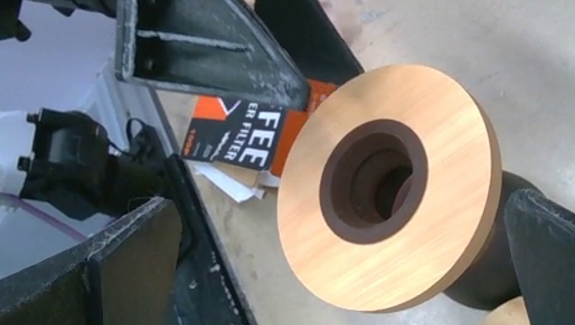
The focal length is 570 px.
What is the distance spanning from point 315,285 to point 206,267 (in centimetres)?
29.9

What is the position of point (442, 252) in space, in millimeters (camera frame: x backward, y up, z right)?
(-229, -37, 64)

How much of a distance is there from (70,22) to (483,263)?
2.204 ft

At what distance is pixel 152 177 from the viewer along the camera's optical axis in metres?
0.615

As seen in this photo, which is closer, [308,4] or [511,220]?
[511,220]

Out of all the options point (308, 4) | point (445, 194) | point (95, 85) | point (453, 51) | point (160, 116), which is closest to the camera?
point (445, 194)

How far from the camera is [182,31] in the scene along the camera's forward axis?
26.0cm

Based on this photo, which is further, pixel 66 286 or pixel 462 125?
pixel 462 125

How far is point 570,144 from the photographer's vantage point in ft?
1.139

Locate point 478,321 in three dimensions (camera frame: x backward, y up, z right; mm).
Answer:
(-354, -102, 123)

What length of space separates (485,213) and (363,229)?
5.9cm

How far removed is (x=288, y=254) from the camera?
0.287 meters

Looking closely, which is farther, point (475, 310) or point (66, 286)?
point (475, 310)

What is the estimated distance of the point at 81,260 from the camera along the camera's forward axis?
0.105 meters

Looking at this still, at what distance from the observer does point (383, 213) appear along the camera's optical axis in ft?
0.938

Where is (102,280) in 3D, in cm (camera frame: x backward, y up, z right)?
(-10.6, -2.1, -3.3)

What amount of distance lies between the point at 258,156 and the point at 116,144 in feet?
1.089

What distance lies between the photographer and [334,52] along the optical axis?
1.091 feet

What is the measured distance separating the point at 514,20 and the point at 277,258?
10.75 inches

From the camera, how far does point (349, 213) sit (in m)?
0.275

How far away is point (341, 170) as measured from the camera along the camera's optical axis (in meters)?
0.283

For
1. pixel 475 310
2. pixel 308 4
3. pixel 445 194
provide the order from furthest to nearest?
pixel 475 310, pixel 308 4, pixel 445 194

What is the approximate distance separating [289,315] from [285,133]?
148 millimetres
